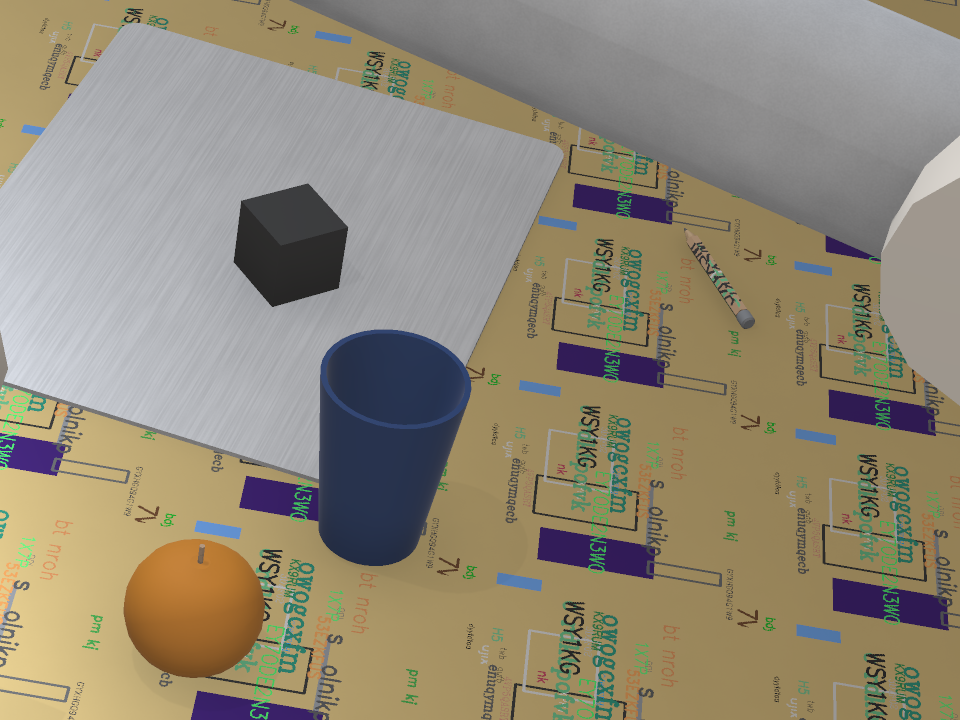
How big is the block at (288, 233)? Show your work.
Actual size ≈ 5.9 cm
Edge pixels: (277, 192), (305, 297)
Size in the image = √((305 - 277)² + (297 - 192)²) = 109 px
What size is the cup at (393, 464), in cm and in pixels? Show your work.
Actual size ≈ 11.5 cm
Edge pixels: (392, 563), (396, 330)
Size in the image = √((396 - 392)² + (563 - 330)²) = 233 px
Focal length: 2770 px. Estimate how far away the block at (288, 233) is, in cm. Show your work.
Depth = focal length × actual size / size in the image = 2770 × 5.9 / 109 = 149.9 cm
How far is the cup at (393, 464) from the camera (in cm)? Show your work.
Depth = focal length × actual size / size in the image = 2770 × 11.5 / 233 = 136.7 cm
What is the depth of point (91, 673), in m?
1.27
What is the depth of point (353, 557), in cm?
134.9
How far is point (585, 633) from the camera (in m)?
1.34
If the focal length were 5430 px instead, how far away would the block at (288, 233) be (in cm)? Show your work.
Depth = focal length × actual size / size in the image = 5430 × 5.9 / 109 = 293.9 cm
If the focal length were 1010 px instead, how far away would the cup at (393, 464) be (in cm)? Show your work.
Depth = focal length × actual size / size in the image = 1010 × 11.5 / 233 = 49.8 cm
